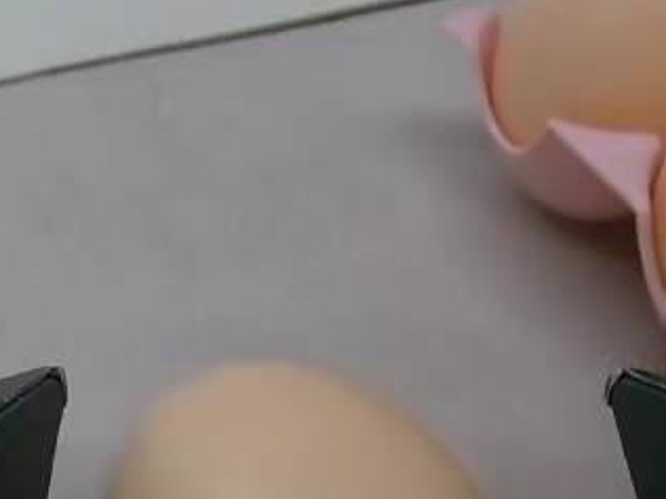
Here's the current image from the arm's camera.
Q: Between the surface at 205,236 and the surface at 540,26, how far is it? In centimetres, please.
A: approximately 7 centimetres
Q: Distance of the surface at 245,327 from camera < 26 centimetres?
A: yep
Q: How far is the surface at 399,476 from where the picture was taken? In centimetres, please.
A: approximately 8 centimetres
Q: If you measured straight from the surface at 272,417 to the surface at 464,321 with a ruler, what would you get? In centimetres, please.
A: approximately 6 centimetres
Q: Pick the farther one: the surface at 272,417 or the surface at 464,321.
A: the surface at 464,321
